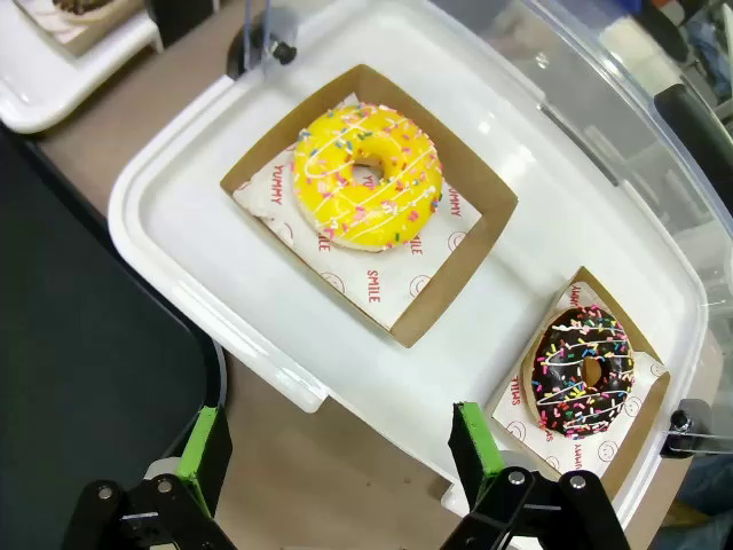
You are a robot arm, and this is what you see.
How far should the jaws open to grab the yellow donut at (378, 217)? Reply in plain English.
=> Best guess: 9 cm.
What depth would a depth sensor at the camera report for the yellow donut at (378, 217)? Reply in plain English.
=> It's roughly 23 cm from the lens.
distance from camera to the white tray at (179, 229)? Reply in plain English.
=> Roughly 24 cm.
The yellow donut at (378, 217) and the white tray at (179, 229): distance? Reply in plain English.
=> Looks like 12 cm.
